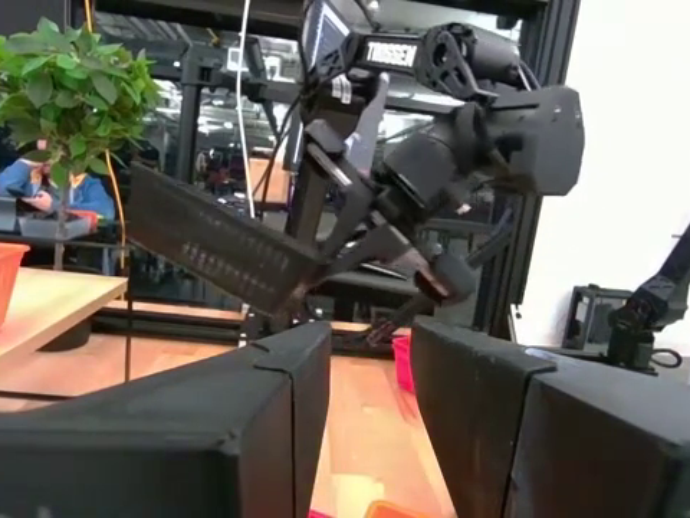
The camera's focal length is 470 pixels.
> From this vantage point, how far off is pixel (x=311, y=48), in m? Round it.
Depth: 0.89 m.
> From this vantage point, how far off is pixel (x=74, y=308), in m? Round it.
Depth: 0.36 m.
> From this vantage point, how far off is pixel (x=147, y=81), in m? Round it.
Depth: 0.55 m.
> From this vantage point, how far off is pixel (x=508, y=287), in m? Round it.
Depth: 0.75 m.
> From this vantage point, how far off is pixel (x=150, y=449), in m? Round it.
Depth: 0.03 m.
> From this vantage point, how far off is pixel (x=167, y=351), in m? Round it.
Depth: 0.64 m.
